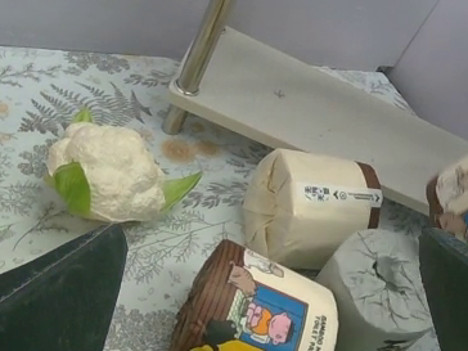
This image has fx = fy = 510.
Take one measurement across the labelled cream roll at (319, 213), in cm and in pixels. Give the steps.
Physical size: about 14.4 cm
Endpoints: (245, 201), (378, 223)
Size in the image = sqrt((378 - 245)^2 + (223 - 201)^2) = 135 px
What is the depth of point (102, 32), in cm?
66.2
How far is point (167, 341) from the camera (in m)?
0.44
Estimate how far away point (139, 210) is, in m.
0.45
